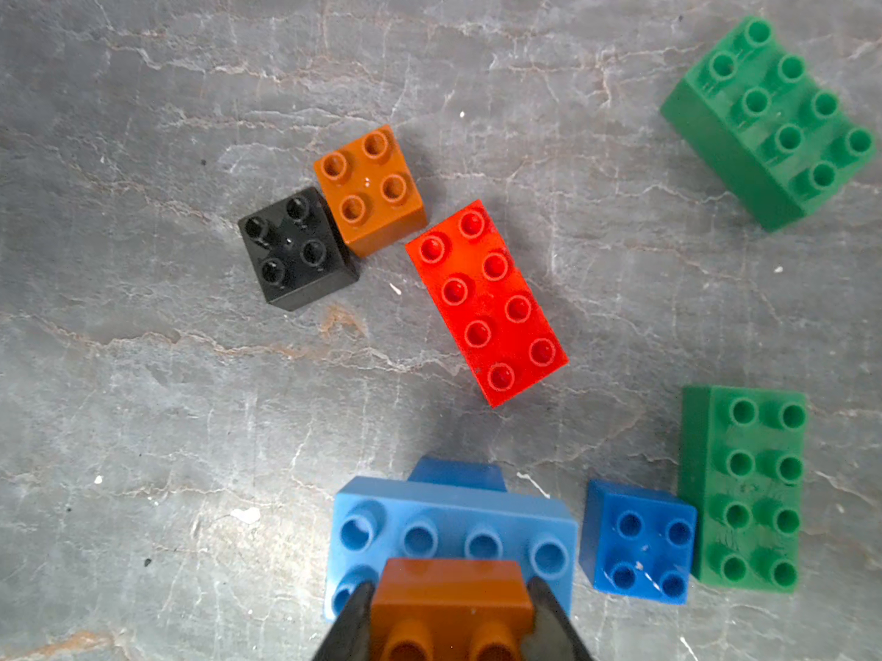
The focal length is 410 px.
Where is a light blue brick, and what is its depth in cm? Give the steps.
Position in the image: (447, 528)
Opposite edges: (330, 542), (577, 531)
Size in the image = √((577 − 330)² + (542 − 531)²) = 247 px
Real size ≈ 6.3 cm
Depth = focal length × real size ÷ size in the image = 410 × 6.3 ÷ 247 = 10.5 cm
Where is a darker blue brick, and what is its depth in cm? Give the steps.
Position in the image: (456, 471)
Opposite edges: (413, 468), (502, 478)
Size in the image = √((502 − 413)² + (478 − 468)²) = 90 px
Real size ≈ 3.3 cm
Depth = focal length × real size ÷ size in the image = 410 × 3.3 ÷ 90 = 15.0 cm
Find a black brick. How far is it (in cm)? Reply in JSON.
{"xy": [296, 246], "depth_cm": 15.0}
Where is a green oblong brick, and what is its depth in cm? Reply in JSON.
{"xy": [741, 491], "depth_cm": 13.9}
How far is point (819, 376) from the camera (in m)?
0.158
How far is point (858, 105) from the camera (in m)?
0.159
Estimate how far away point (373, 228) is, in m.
0.148
